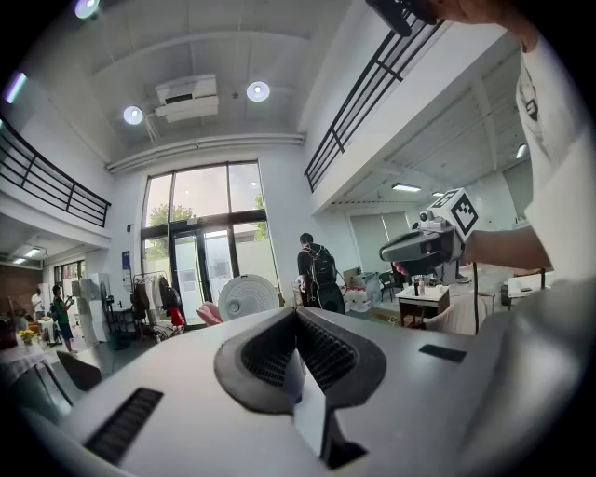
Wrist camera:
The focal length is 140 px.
Q: Estimate the camera's range to the point at (265, 186). In metres, please.
A: ~3.60 m
Q: Distance of the point at (180, 157) from the lens? In metres, please.
A: ~3.01 m
Q: How far is the point at (420, 232) from me, looking through this camera? In metres, please.
A: ~0.20 m
Q: Checking: how far is the point at (194, 325) from my camera right now? In metres, please.
A: ~2.60 m
Q: Where along the depth axis is the point at (367, 156), counting from the camera? In metres, please.
A: ~1.70 m
Q: Please report the distance between the lens and the point at (292, 249). In metres, please.
A: ~3.39 m
Q: Depth estimate for the point at (291, 279), please. In metres, please.
A: ~3.20 m
